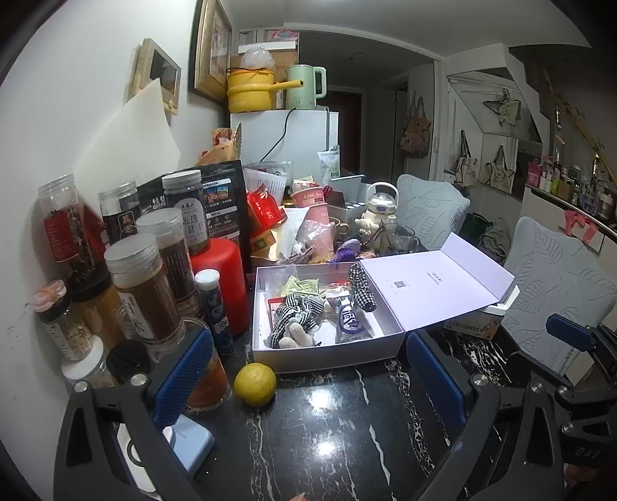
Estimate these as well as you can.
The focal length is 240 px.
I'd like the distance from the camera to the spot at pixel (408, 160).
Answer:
2.31 meters
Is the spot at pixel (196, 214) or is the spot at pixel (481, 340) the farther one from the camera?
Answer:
The spot at pixel (481, 340)
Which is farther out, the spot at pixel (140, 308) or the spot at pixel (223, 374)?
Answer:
The spot at pixel (223, 374)
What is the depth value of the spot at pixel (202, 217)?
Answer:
0.31 meters
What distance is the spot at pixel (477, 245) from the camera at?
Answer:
1.77 meters
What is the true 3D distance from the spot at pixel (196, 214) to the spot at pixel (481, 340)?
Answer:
0.55 meters
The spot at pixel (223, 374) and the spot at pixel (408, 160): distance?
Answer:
2.71 meters
